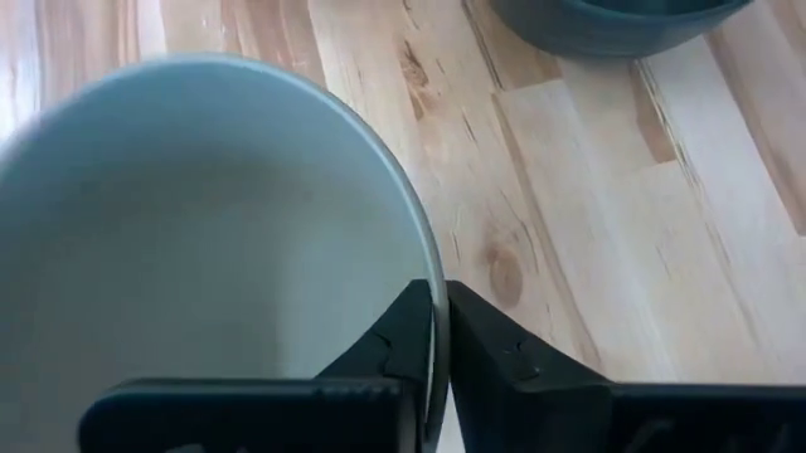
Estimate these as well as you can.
To center the black bowl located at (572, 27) on the tool axis, the gripper moves 6.2 cm to the right and 7.8 cm up.
Projected onto the approach axis, the distance from the fingertips to the black bowl comes to 9.9 cm.
